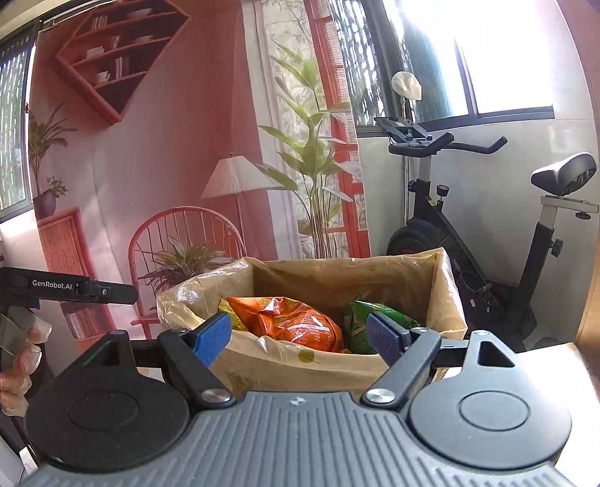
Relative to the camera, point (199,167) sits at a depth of 0.84m.
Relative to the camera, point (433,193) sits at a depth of 1.17m.
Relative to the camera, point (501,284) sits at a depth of 0.77m.
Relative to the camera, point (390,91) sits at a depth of 1.42m.
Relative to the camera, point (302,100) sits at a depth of 0.91m.
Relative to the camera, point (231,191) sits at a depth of 0.89m.
